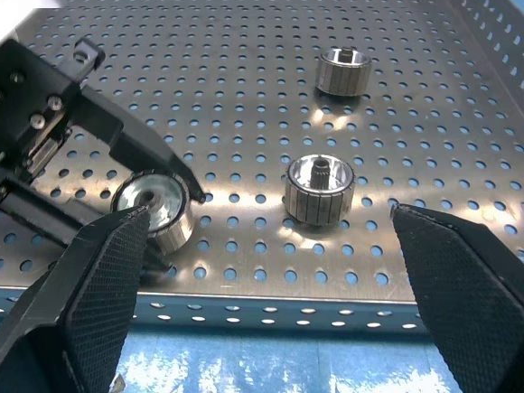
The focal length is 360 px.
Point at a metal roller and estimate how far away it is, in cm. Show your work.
Position in the image: (320, 181)
Endpoints: (316, 224), (322, 155)
Size in the image = sqrt((322 - 316)^2 + (224 - 155)^2) = 69 px
Actual size: about 3.7 cm
Depth = focal length * actual size / size in the image = 360 * 3.7 / 69 = 19.3 cm
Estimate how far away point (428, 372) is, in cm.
16.0
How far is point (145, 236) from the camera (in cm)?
10.1
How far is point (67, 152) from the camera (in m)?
0.236
